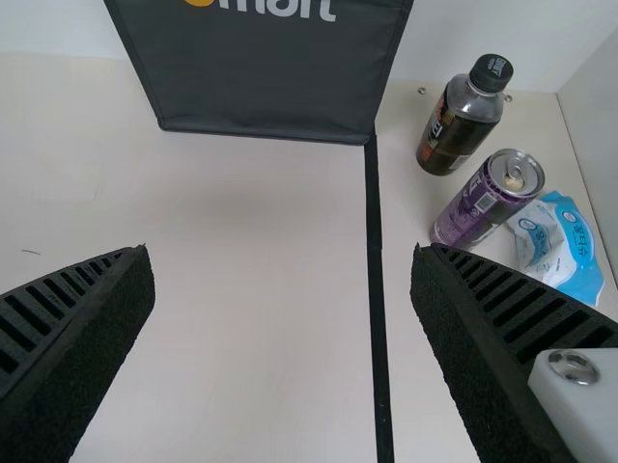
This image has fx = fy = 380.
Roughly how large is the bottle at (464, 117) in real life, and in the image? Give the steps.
Physical size ≈ 16.7 cm
Edge pixels: (436, 175), (496, 55)
Size in the image = √((496 - 436)² + (175 - 55)²) = 134 px
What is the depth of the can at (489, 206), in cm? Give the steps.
Physical size ≈ 5.2 cm
Edge pixels: (466, 184), (504, 221)
Size in the image = √((504 - 466)² + (221 - 184)²) = 53 px
Distance = focal length · physical size / size in the image = 380 · 5.2 / 53 = 37.3 cm
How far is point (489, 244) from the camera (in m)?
0.491
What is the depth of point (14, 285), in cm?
42.7
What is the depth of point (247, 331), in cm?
42.2
